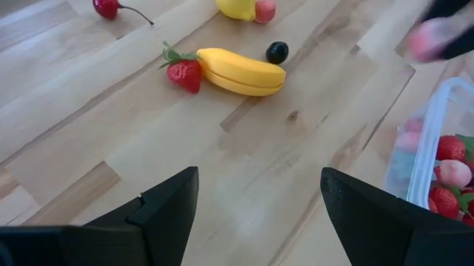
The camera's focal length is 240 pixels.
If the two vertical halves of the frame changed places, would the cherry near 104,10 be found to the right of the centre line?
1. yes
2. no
1
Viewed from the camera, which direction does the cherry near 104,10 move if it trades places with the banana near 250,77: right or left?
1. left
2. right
2
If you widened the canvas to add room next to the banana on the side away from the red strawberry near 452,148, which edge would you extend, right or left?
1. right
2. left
2
